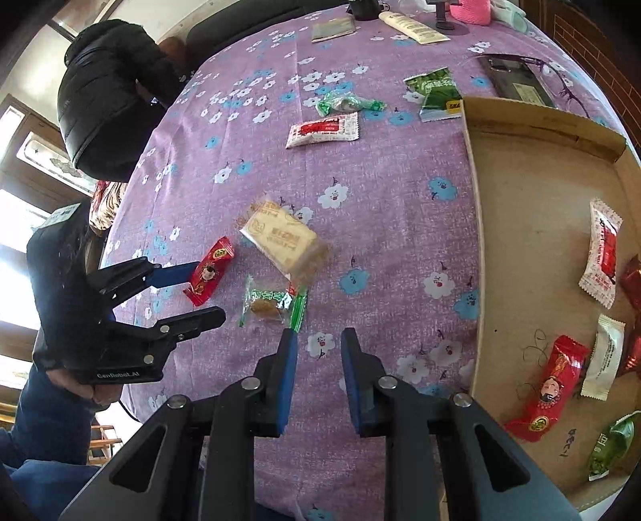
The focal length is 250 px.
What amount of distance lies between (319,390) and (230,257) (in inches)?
5.37

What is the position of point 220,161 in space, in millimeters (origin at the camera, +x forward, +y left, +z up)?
(270, 124, 138)

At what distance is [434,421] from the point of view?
0.208 feet

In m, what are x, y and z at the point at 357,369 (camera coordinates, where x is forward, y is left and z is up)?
(0.089, -0.015, -0.038)

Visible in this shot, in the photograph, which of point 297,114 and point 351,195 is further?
point 297,114

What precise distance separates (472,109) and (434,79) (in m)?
0.061

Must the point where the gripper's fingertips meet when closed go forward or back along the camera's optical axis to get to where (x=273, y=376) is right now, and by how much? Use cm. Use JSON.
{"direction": "back", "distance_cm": 4.6}

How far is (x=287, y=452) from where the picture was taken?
0.490 feet

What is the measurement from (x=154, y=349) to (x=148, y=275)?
0.091 m

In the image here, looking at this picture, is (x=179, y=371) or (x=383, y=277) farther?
(x=179, y=371)

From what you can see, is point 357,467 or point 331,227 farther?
point 331,227

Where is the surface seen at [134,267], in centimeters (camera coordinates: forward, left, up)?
(18.9, 17.8, 0.4)

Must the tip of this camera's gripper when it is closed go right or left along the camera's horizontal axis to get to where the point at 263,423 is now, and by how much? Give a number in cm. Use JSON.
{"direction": "left", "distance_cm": 1.9}

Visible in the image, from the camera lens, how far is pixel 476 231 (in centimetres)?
14.7

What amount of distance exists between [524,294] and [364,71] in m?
0.294

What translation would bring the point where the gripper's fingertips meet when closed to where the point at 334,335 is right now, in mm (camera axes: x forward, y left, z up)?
(38, -9, -8)

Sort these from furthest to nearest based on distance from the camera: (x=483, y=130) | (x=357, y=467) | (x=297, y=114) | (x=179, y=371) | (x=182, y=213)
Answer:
(x=182, y=213), (x=297, y=114), (x=179, y=371), (x=483, y=130), (x=357, y=467)

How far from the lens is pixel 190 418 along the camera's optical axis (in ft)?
0.200

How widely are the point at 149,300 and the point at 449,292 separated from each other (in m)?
0.321

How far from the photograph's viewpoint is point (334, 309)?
0.563 ft

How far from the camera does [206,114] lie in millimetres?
335

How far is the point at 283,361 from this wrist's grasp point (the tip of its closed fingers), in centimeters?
4.0

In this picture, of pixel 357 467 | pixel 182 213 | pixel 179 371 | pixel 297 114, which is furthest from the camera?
pixel 182 213

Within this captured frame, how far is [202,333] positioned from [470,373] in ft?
0.732

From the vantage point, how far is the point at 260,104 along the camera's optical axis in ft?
0.913

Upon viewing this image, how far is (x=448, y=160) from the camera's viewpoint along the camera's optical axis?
0.167 meters

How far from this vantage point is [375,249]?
17.2 cm
